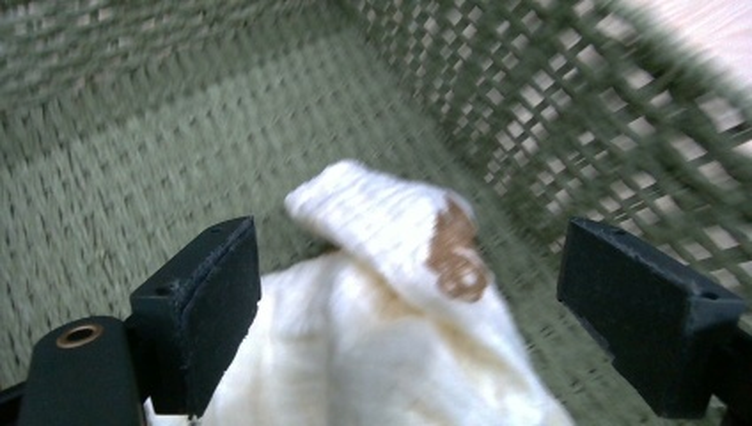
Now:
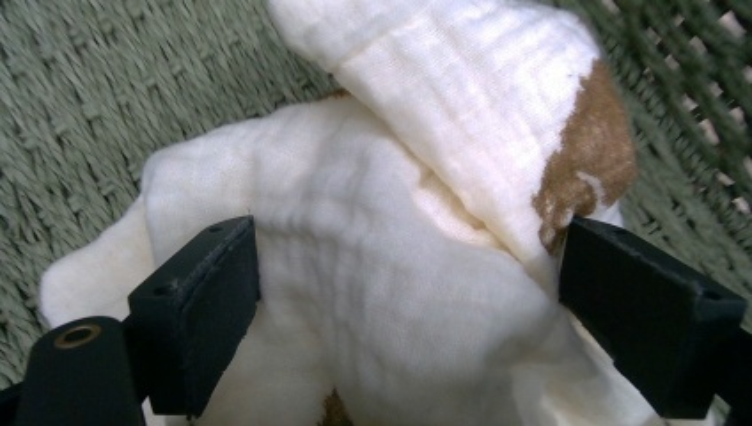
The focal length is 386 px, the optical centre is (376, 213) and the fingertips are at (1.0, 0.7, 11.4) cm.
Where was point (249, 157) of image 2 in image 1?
[275, 293]
